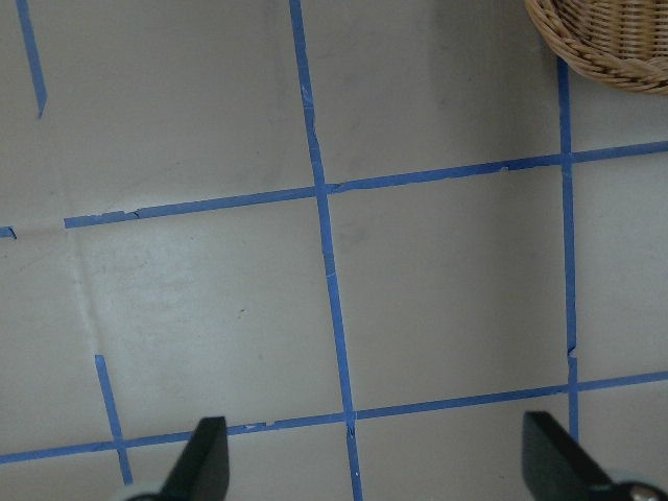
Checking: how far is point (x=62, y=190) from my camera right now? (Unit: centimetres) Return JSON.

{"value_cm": 45.9}

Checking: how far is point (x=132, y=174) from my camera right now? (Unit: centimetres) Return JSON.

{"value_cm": 45.7}

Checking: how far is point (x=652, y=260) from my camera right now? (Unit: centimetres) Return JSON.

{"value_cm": 48.2}

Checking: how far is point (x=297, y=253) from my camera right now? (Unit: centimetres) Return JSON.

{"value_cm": 47.4}

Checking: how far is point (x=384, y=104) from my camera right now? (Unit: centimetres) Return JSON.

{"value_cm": 44.8}

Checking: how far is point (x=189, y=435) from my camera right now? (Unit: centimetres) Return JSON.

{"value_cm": 51.1}

